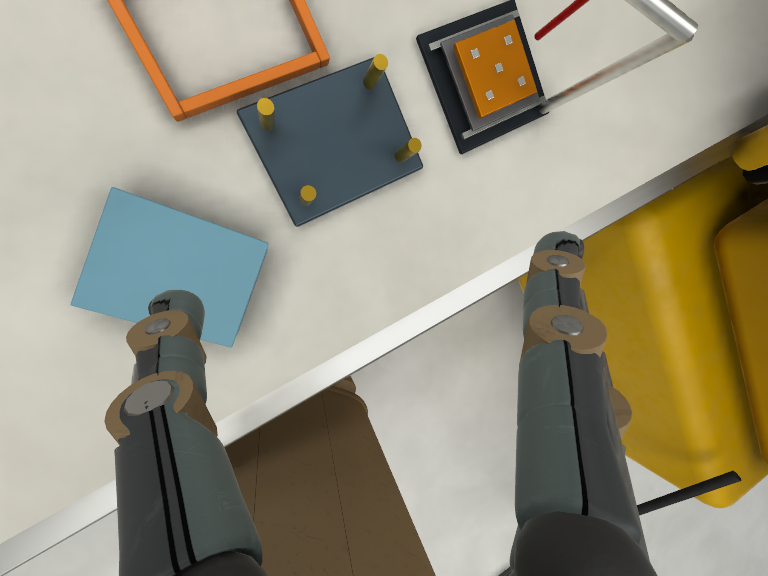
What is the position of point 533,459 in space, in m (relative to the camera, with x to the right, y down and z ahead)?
(0.022, 0.025, 0.053)

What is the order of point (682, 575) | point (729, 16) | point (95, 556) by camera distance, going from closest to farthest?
point (729, 16)
point (95, 556)
point (682, 575)

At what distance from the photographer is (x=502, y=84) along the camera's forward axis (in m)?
0.445

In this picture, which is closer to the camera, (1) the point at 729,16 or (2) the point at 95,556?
(1) the point at 729,16

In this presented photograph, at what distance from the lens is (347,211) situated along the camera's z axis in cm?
43.9

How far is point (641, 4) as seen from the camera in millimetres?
297

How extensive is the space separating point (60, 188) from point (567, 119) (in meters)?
0.625

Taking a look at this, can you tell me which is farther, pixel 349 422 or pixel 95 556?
pixel 95 556

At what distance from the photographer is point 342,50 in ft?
1.365

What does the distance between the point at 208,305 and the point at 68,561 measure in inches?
57.25

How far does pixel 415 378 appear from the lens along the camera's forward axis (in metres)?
1.437

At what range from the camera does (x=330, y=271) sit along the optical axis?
442 mm

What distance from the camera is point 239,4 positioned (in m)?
0.382

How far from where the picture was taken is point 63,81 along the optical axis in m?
0.348

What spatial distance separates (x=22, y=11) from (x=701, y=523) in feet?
10.545

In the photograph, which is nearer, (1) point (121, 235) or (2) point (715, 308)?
(1) point (121, 235)

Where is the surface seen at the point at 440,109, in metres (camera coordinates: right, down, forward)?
(0.073, -0.229, 0.457)

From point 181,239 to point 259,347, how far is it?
0.492ft

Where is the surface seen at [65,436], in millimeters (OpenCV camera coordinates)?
(-343, 160, 383)

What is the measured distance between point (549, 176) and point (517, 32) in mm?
187

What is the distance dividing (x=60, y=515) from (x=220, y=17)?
567 mm

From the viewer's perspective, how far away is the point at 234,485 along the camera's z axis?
6.5cm

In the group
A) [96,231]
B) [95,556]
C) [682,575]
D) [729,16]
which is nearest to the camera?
[96,231]
